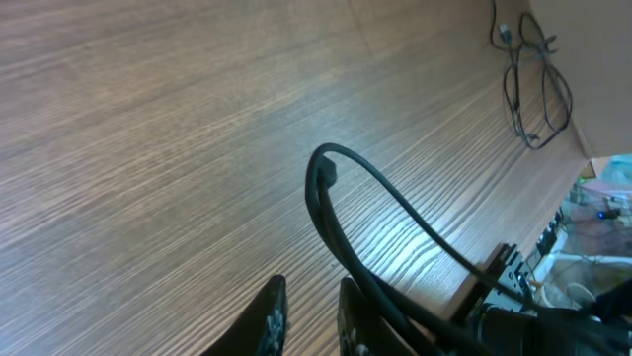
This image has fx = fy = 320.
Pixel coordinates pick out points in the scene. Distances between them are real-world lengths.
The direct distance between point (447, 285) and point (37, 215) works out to 450 millimeters.
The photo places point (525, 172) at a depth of 572 millimeters.
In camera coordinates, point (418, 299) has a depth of 405 millimeters.
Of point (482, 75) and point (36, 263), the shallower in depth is point (36, 263).
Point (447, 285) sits 436 millimeters from the camera.
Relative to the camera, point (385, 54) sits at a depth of 423 millimeters.
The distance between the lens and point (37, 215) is 226 millimeters.
